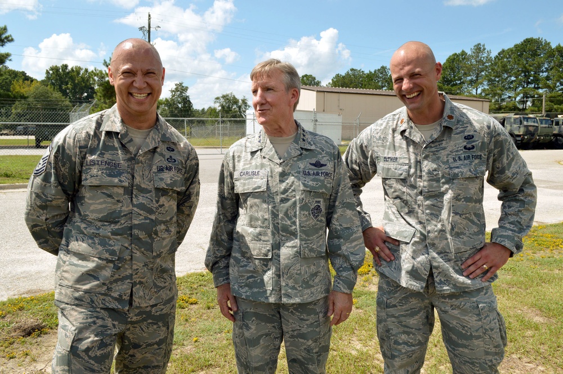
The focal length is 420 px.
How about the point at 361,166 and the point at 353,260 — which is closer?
the point at 353,260

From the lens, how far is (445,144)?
2.55m

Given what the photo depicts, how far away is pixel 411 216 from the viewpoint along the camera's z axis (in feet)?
8.47

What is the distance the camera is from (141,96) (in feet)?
7.84

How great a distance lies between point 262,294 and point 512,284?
404cm

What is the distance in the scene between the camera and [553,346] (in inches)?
143

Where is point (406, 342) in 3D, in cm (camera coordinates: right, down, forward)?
(76, 95, 257)

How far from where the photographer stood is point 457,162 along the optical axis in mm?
2506

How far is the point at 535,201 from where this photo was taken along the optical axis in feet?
8.77

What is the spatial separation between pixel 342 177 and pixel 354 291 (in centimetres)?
269

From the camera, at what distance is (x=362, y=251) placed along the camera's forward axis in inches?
96.2

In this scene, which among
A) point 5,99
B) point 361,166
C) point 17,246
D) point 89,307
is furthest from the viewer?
point 5,99

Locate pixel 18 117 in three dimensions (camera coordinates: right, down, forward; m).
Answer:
(-20.95, -5.52, 33.62)

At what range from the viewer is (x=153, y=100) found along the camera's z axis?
2.47 metres

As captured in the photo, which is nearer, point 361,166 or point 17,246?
point 361,166

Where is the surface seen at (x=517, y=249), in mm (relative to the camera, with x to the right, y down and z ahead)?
(1457, 385, 2600)

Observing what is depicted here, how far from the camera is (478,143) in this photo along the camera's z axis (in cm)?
252

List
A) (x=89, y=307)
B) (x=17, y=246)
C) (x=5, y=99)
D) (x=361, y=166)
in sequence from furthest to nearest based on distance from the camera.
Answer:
(x=5, y=99)
(x=17, y=246)
(x=361, y=166)
(x=89, y=307)

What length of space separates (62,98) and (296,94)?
2266 inches

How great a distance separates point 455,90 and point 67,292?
8413 centimetres

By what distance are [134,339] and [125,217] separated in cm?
71

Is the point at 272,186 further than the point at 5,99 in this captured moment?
No

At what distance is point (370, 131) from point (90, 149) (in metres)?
1.75
